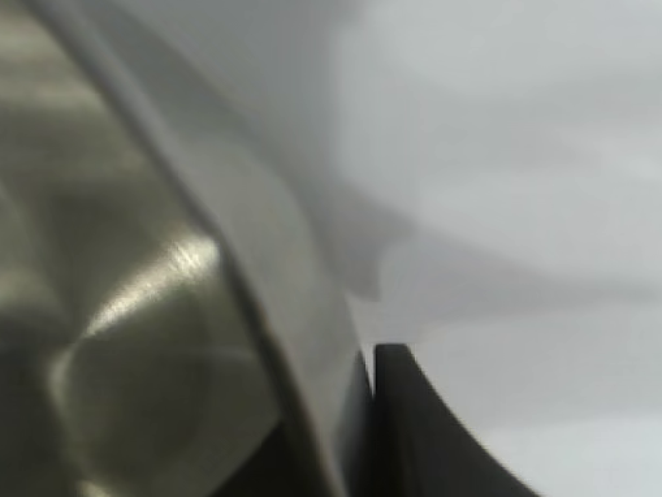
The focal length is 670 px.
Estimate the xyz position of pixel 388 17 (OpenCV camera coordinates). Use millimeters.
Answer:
(13, -54, 155)

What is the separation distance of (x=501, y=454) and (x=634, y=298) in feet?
0.161

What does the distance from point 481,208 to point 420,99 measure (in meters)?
0.030

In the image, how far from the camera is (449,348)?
0.536 feet

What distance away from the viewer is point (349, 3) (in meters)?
0.157

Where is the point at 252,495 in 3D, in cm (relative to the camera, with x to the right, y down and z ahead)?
(-0.9, 2.7, 7.5)

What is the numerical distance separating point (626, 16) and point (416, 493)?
0.116 m

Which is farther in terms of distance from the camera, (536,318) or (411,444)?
(536,318)

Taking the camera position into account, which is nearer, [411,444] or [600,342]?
[411,444]

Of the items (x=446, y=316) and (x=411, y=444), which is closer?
(x=411, y=444)

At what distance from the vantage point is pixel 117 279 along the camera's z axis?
0.540ft

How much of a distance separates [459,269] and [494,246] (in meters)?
0.010

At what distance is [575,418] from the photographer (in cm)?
15.7

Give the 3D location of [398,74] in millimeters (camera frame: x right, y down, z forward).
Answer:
(16, -41, 157)

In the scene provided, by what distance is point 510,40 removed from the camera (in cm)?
14.9

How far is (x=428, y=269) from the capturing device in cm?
16.2

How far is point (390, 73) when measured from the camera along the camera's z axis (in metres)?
0.157

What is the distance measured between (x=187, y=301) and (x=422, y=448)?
3.69 inches

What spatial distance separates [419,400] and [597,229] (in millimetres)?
76

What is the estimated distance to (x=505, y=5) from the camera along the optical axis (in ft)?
0.485

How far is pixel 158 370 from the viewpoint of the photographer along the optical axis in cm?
16.5
